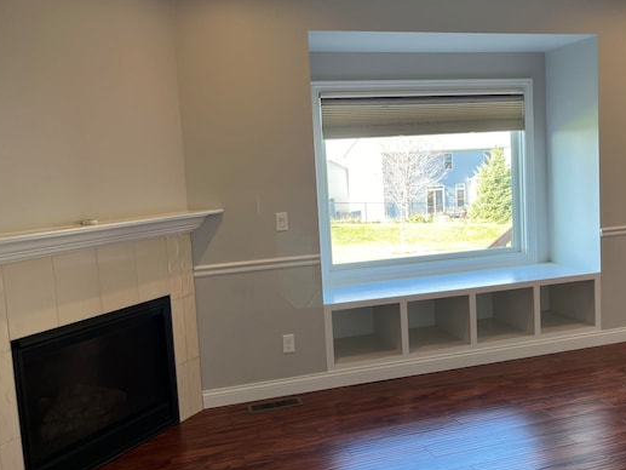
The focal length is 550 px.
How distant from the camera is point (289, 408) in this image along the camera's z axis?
330 centimetres

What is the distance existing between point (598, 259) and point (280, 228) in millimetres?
2421

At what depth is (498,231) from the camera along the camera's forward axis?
451cm

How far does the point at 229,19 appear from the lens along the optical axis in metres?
3.20

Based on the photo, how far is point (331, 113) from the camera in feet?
13.1

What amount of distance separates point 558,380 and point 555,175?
1.74 metres

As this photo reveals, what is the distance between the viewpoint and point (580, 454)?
2.57 metres

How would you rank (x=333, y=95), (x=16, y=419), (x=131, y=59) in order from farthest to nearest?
1. (x=333, y=95)
2. (x=131, y=59)
3. (x=16, y=419)

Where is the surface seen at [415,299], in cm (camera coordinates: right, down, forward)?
(70, 44, 368)

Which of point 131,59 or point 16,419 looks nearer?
point 16,419

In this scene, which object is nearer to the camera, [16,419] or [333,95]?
[16,419]

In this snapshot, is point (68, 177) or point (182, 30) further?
point (182, 30)

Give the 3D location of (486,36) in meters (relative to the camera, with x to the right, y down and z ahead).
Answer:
(1.19, -1.36, 3.69)

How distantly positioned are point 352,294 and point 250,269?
787 millimetres

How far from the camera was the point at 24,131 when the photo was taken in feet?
8.14

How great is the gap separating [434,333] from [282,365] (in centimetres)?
126

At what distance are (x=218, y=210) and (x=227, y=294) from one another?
528mm

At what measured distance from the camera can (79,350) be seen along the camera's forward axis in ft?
9.07

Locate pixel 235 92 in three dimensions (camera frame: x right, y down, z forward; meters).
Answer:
(-0.46, -0.85, 3.25)

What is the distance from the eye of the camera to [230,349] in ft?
11.1

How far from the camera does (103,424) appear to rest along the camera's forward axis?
9.45ft

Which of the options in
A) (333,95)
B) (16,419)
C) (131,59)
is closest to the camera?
(16,419)

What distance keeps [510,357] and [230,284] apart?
81.8 inches
